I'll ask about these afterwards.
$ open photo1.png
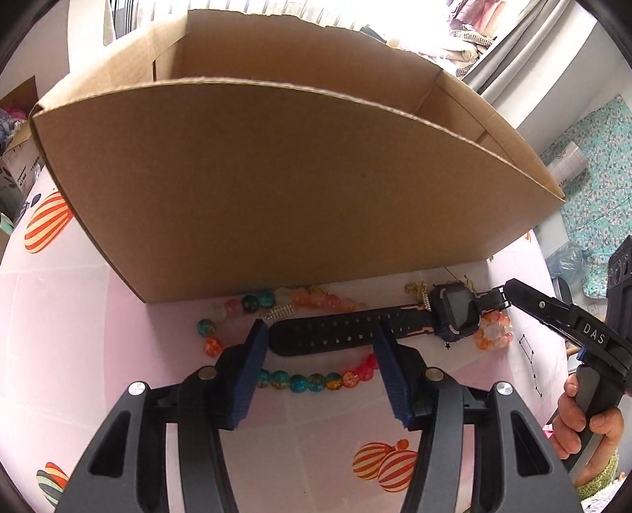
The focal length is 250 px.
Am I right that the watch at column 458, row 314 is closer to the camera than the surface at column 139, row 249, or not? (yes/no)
No

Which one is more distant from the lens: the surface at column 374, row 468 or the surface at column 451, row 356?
surface at column 451, row 356

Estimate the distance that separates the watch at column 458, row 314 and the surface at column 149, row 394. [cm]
17.7

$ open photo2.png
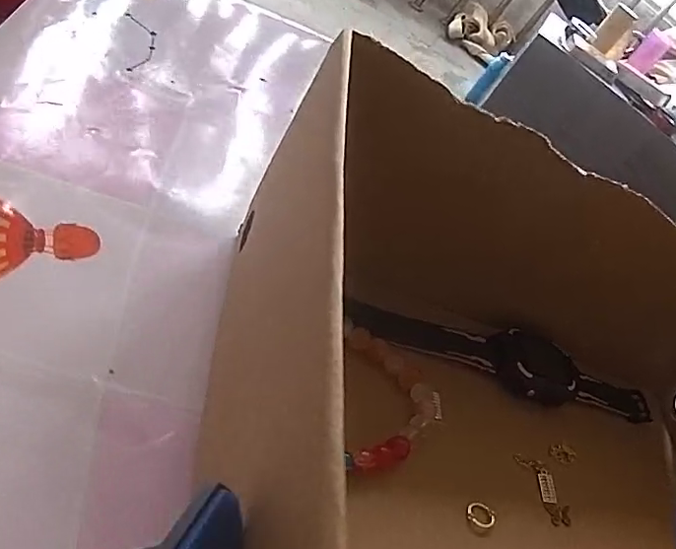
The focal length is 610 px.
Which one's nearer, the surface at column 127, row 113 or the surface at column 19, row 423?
surface at column 19, row 423

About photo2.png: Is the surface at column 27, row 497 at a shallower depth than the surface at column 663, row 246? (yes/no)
Yes

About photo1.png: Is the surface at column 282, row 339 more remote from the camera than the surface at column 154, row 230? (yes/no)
Yes

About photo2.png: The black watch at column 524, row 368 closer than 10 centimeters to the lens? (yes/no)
No

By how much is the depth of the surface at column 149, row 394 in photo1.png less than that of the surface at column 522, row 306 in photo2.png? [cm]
27.1

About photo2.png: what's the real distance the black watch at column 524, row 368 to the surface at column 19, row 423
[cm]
24.3

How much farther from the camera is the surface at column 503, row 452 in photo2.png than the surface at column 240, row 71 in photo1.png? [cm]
8.1

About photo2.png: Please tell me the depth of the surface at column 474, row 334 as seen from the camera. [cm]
33.0

